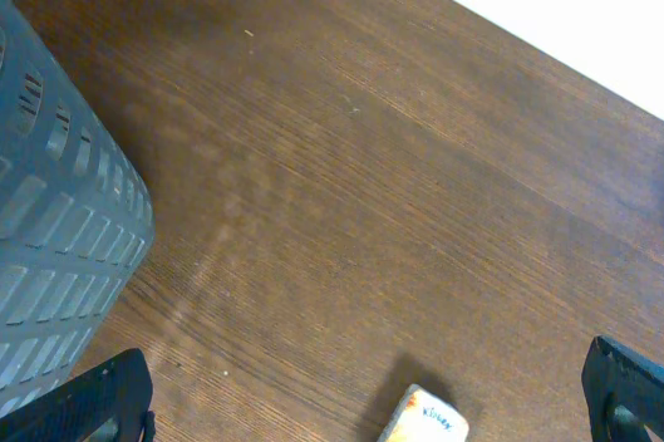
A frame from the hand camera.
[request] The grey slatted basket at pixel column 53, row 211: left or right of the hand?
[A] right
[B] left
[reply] B
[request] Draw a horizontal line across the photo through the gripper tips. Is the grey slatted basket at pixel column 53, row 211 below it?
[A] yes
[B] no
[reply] B
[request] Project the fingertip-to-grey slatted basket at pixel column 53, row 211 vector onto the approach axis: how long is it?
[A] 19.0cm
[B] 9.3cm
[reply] B
